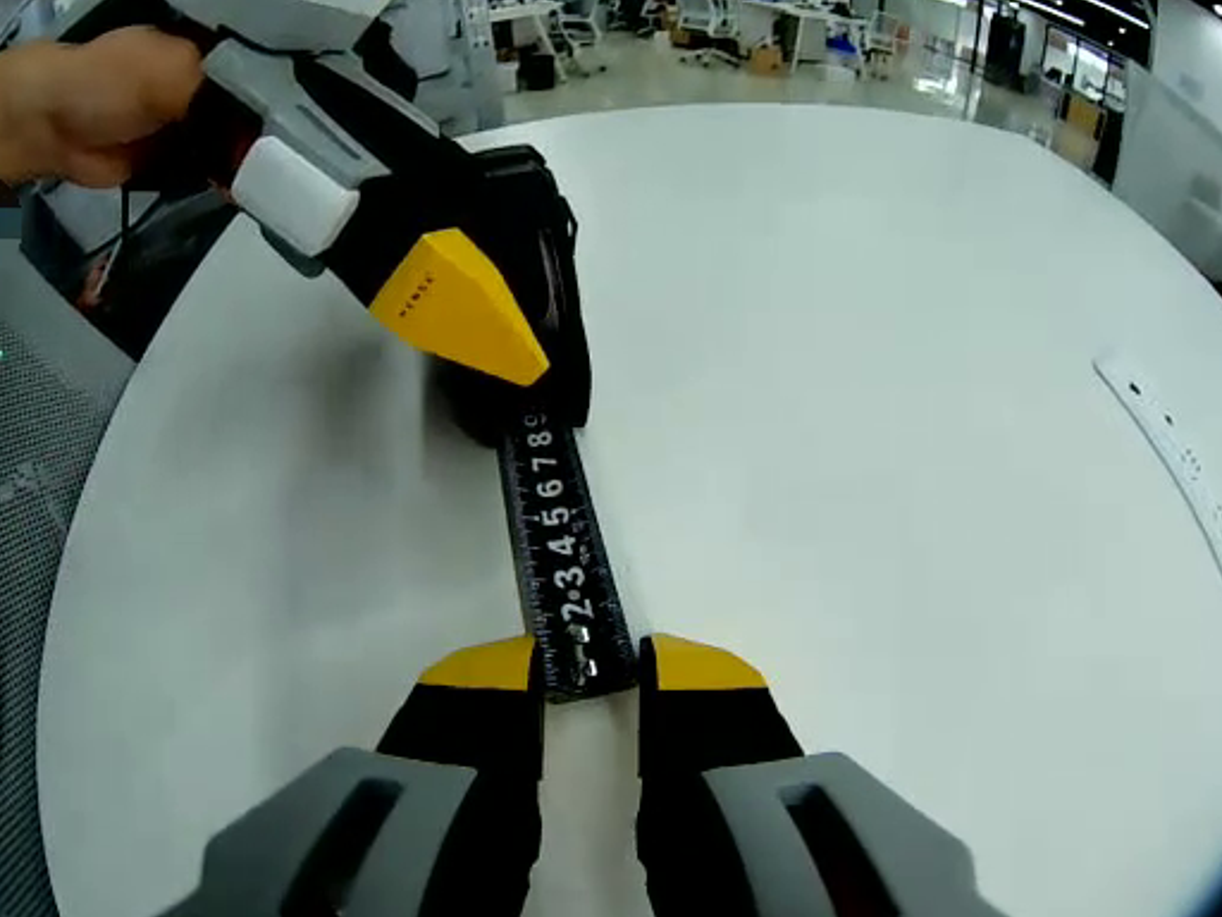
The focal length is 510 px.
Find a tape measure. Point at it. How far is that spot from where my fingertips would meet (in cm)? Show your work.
Where the fingertips would meet: pixel (610, 619), depth: about 12.5 cm
Tape measure: pixel (571, 602), depth: about 11.4 cm
Ahead = object depth - fingertip depth = 11.4 - 12.5 = -1.1 cm
Right of the fingertips: about -1.0 cm
Down from the fingertips: about -1.0 cm
Distance = sqrt(ahead^2 + right^2 + down^2) = sqrt((-1.1)^2 + (-1.0)^2 + (-1.0)^2) = 1.8 cm
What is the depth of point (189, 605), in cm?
13.5
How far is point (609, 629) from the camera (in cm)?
10.9
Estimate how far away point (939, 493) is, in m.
0.150
